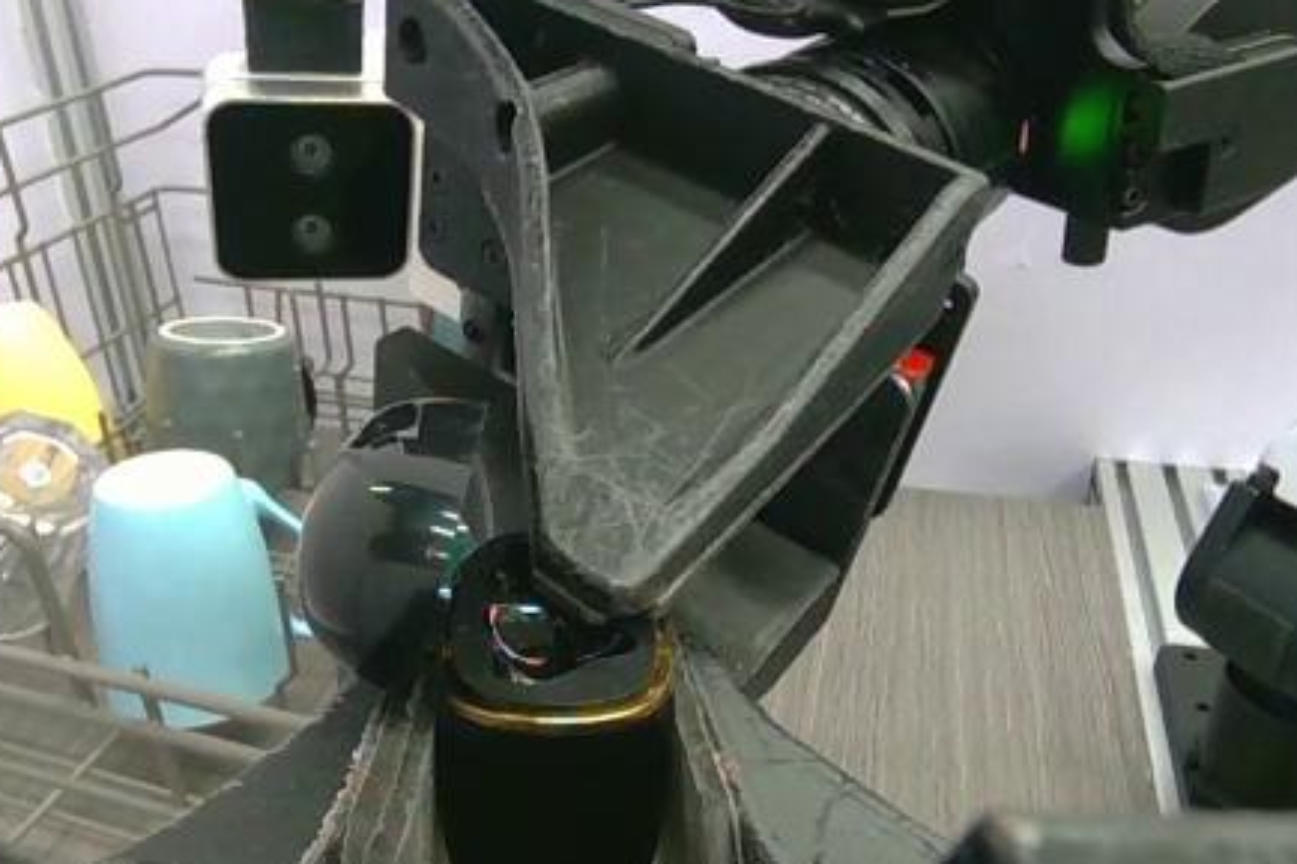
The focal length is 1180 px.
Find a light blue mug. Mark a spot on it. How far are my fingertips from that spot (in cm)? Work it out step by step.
Where the fingertips would meet: at (553, 652), depth ≈ 14.9 cm
Light blue mug: at (180, 584), depth ≈ 49.1 cm
Forward = object depth − fingertip depth = 49.1 − 14.9 = 34.2 cm
Right of the fingertips ≈ -16.4 cm
Down from the fingertips ≈ 1.4 cm
Total distance = √(forward² + right² + down²) = √(34.2² + (-16.4)² + 1.4²) = 38.0 cm
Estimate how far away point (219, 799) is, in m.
0.090
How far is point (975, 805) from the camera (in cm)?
51.6
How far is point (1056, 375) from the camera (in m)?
0.753
